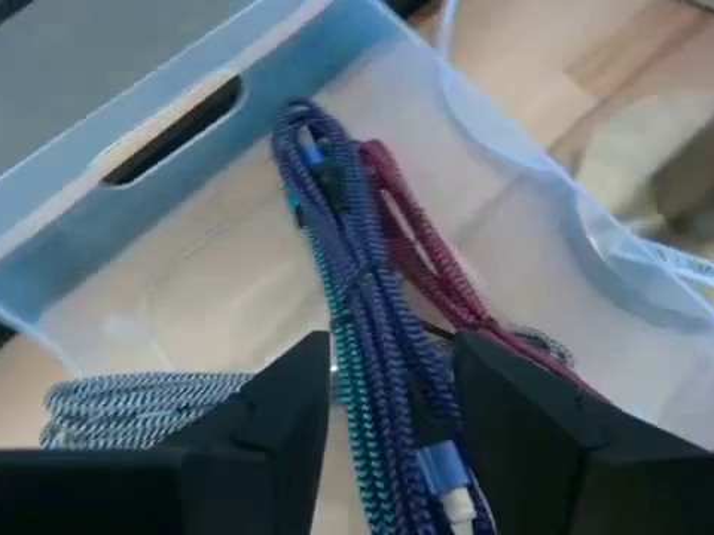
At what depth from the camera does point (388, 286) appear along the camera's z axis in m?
0.140

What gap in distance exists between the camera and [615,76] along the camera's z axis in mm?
221

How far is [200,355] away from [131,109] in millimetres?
98

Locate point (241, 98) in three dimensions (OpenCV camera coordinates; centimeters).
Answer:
(-3.8, -5.5, 15.8)

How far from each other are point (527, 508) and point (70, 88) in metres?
0.277

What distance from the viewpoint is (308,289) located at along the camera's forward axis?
198 mm

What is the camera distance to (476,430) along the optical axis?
9.2 centimetres

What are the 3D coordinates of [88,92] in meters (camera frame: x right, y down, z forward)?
(-0.138, -0.090, 0.245)

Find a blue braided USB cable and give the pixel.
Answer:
(363, 321)

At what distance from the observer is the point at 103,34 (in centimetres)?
25.3

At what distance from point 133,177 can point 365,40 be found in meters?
0.133

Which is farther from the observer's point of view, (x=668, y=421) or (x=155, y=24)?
(x=155, y=24)

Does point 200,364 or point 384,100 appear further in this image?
point 384,100

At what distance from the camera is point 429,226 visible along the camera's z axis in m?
0.172

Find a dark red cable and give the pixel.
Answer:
(430,268)

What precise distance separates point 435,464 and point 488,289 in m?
0.093

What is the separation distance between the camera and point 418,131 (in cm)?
21.7

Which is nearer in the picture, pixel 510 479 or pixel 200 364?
pixel 510 479

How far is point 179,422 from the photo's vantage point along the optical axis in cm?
13.0

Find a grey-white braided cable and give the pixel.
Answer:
[140, 401]
